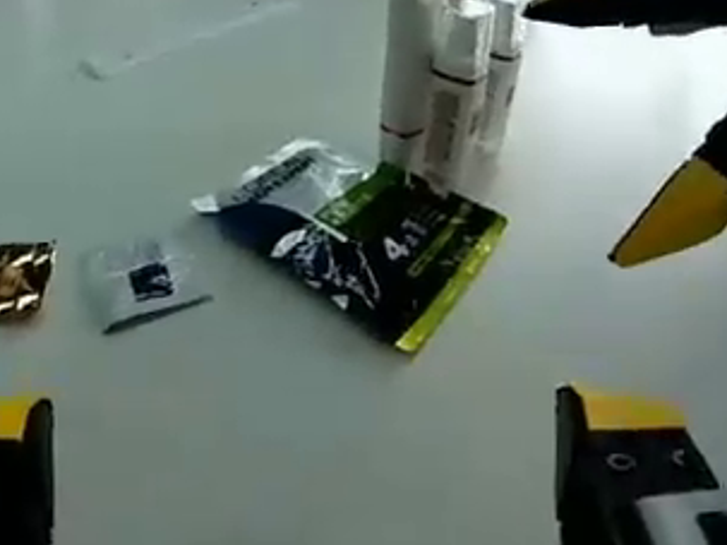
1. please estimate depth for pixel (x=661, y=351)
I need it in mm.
246 mm
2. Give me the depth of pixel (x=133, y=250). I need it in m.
0.271 m
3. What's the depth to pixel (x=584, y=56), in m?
0.508 m
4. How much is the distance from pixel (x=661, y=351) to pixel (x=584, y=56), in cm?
40.0 cm
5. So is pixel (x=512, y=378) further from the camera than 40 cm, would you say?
No
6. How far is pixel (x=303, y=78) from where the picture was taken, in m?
0.425 m
